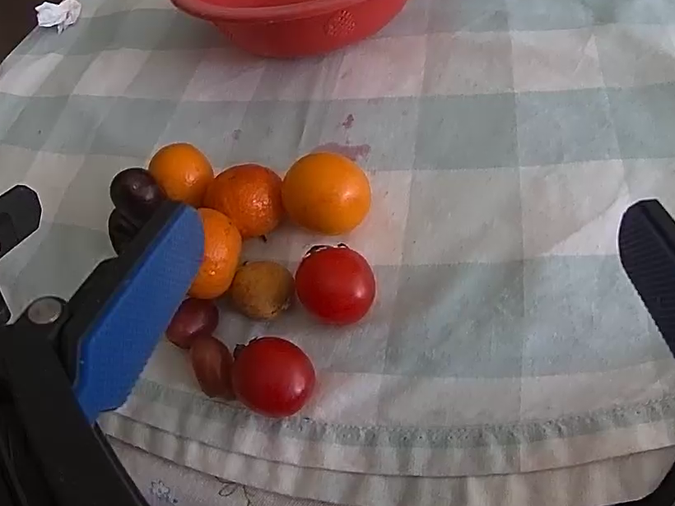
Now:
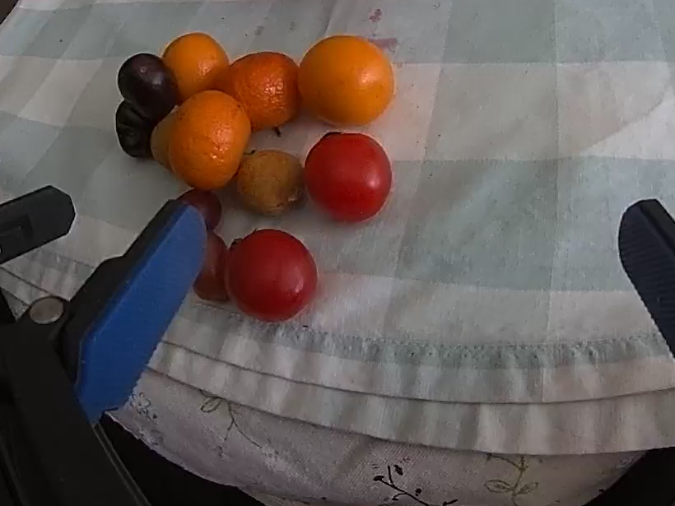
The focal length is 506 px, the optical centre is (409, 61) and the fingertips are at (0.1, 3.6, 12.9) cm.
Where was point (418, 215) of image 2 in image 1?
[400, 317]
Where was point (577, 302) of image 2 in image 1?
[545, 386]
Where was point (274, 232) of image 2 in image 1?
[273, 340]
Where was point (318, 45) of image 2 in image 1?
[300, 162]
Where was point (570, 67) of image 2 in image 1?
[531, 171]
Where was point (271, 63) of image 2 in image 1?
[256, 179]
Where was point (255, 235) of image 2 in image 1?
[256, 343]
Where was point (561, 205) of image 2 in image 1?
[527, 302]
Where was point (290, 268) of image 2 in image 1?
[291, 371]
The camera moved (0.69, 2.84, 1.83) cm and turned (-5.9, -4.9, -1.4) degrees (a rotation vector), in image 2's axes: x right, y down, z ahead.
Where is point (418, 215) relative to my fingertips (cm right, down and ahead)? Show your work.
Same point in image 1: (400, 317)
Lens distortion: too large to triangulate
Estimated depth ≈ 18.0 cm
Right of the camera ≈ 0.3 cm
Down from the camera ≈ 5.7 cm
Offset = (right, down, depth) − fingertips = (0.3, 5.7, 18.0) − (0.1, 3.6, 12.9) = (0.2, 2.1, 5.1) cm
Between the fingers? no
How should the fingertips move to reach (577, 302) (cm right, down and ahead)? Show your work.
Same point in image 1: (545, 386)
Lens distortion: too large to triangulate
Estimated depth ≈ 14.6 cm
Right of the camera ≈ 5.5 cm
Down from the camera ≈ 7.9 cm
Offset = (right, down, depth) − fingertips = (5.5, 7.9, 14.6) − (0.1, 3.6, 12.9) = (5.4, 4.3, 1.7) cm
Between the fingers? no
